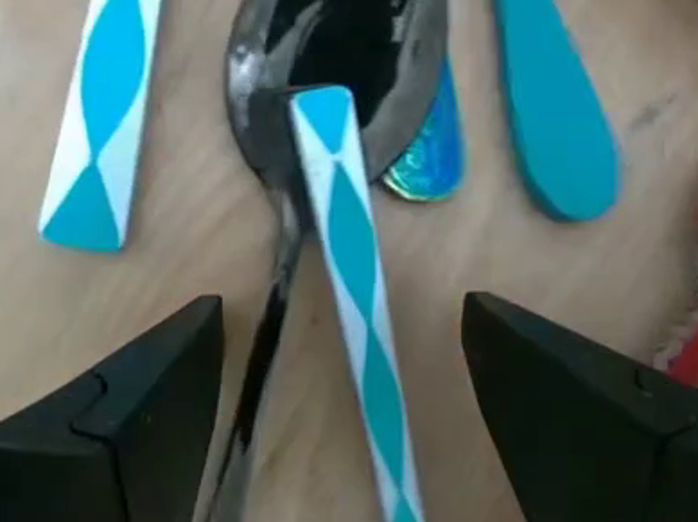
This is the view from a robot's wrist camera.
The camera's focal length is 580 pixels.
1. From the camera's view, a person staring at the blue handle @ <540, 61> hears 'look at the blue-and-white striped stick @ <352, 266>'. Which way do they turn, left or right?
left
2. A curtain drawn sideways across the camera's view hides the blue handle @ <540, 61> sooner than the black spoon @ <334, 15>. Was it drawn from the right or left?
right
